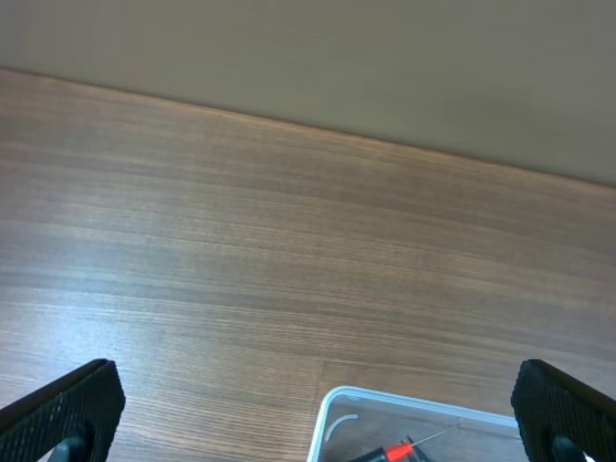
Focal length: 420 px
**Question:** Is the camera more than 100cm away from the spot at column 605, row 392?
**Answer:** No

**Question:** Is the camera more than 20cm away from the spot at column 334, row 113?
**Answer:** Yes

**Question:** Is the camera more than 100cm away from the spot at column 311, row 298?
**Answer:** No

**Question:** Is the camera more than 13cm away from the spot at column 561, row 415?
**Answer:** No

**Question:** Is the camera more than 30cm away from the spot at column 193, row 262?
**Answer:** Yes

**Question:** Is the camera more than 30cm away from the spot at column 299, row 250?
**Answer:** Yes

